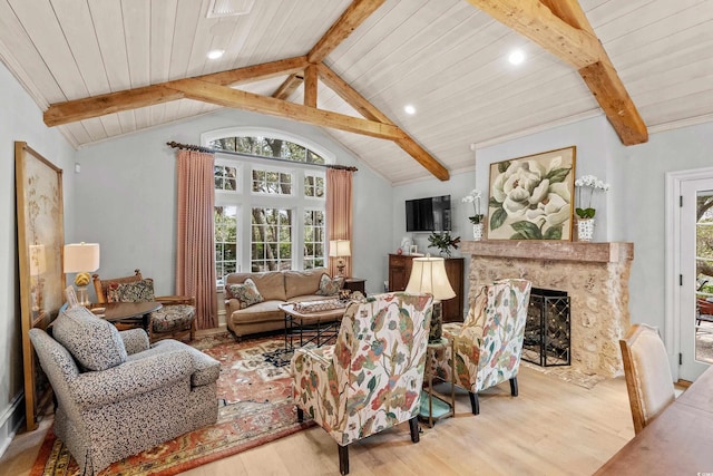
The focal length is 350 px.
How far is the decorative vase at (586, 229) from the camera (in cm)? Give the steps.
Edges: (586, 218), (585, 241)
Physical span ≈ 24.2 cm
Span in the image = √((586 − 585)² + (241 − 218)²) = 23 px
Depth = focal length × physical span / span in the image = 350 × 24.2 / 23 = 368.3 cm
